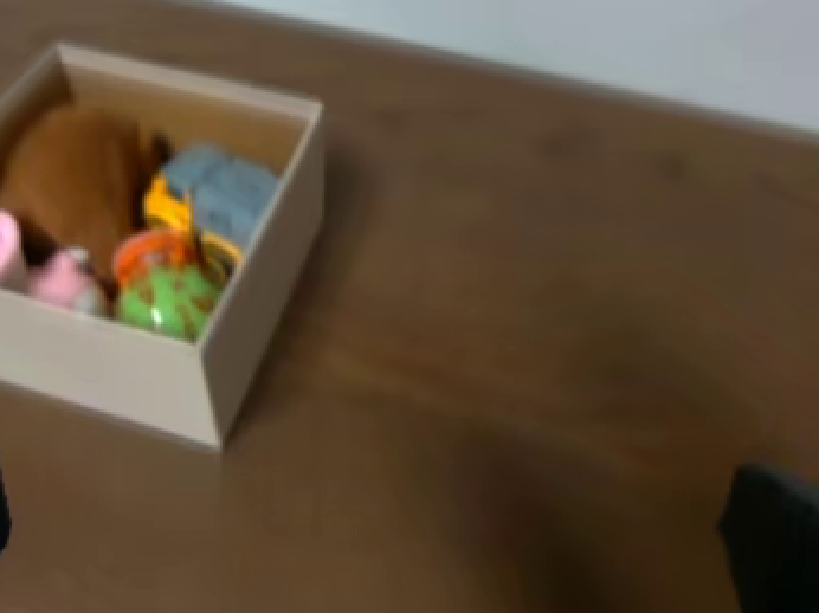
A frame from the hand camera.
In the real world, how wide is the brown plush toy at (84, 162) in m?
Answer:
about 0.076 metres
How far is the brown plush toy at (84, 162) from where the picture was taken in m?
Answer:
about 0.458 metres
